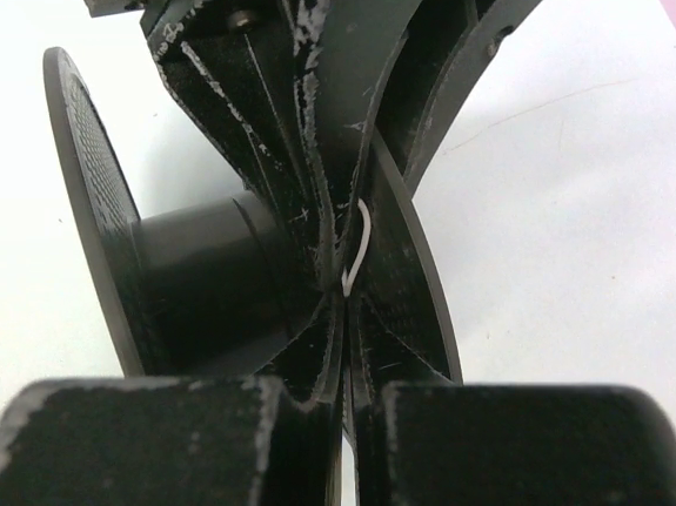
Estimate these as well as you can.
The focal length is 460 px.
the point at (529, 182) depth from viewpoint = 36.9 cm.
depth reading for the point at (523, 204) = 36.2 cm.
the point at (53, 290) → the point at (432, 175) length = 26.1 cm.
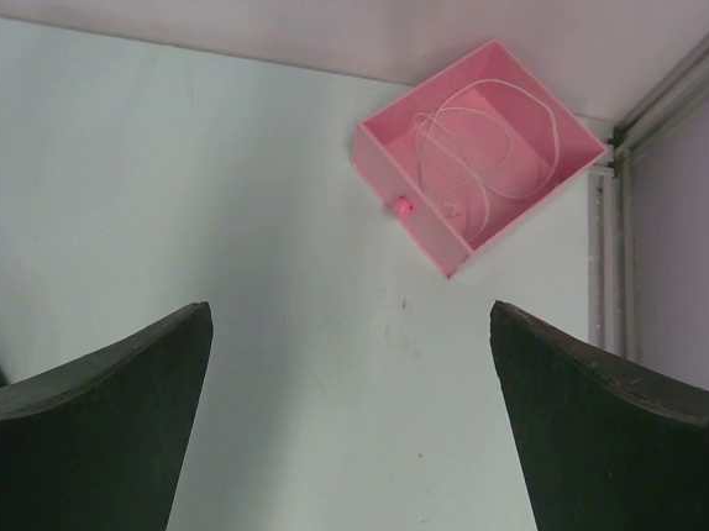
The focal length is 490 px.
the point at (524, 373) depth from viewpoint = 12.1 cm.
depth reading for the point at (668, 357) = 43.8 cm.
the point at (668, 357) → the point at (336, 164) length = 35.8 cm.
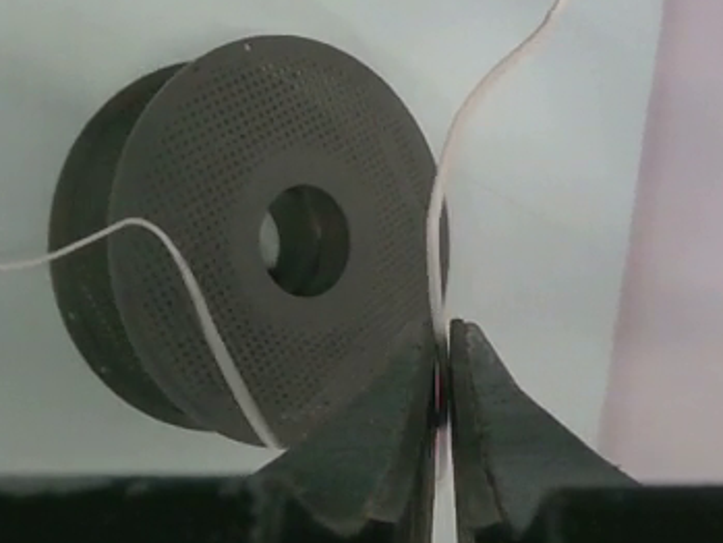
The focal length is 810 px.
the point at (299, 338) depth from viewpoint = 40.0 cm.
depth reading for the point at (487, 456) = 8.6 cm.
the point at (27, 158) → the point at (603, 291) length = 47.9 cm.
